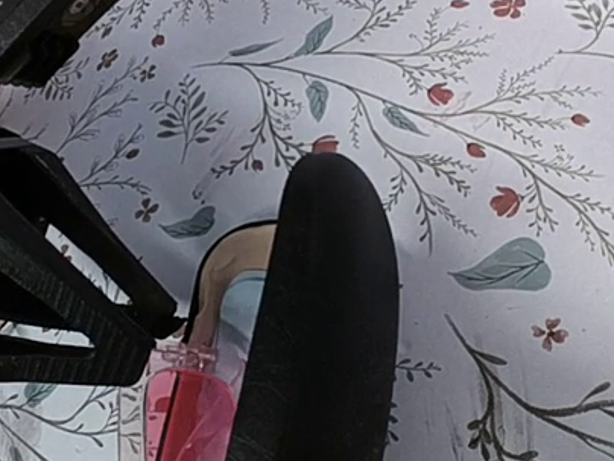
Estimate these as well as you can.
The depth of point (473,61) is 206mm.
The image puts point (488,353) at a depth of 159mm.
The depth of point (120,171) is 251mm.
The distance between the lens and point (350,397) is 101mm.
